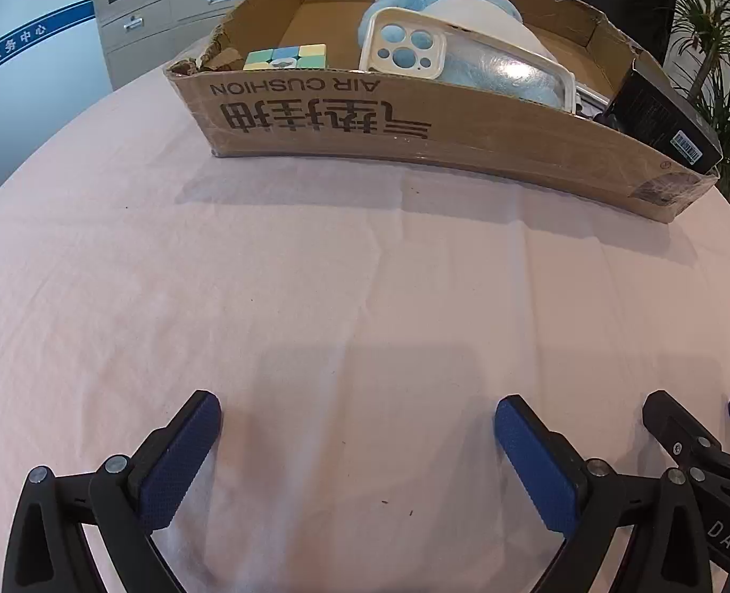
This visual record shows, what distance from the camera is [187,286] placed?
144 millimetres

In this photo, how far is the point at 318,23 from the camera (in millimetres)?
287

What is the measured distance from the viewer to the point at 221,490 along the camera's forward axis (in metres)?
0.09

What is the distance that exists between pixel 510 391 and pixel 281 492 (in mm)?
92

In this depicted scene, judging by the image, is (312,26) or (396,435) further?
(312,26)

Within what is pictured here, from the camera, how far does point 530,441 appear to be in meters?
0.08

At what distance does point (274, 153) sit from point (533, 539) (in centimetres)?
25.5

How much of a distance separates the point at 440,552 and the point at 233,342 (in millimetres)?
111

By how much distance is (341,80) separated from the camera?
0.14 meters

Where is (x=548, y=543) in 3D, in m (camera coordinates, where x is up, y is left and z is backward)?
(-0.088, -0.067, -0.080)

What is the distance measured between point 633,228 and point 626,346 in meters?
0.12

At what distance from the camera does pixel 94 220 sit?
178 millimetres

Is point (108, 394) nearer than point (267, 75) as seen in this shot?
Yes

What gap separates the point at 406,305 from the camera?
14.1 centimetres

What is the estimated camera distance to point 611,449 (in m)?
0.10

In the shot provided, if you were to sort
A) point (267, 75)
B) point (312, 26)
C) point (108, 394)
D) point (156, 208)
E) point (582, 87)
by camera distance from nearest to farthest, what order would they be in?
1. point (108, 394)
2. point (267, 75)
3. point (156, 208)
4. point (582, 87)
5. point (312, 26)

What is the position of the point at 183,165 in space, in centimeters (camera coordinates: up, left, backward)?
(10.2, 13.9, -21.4)
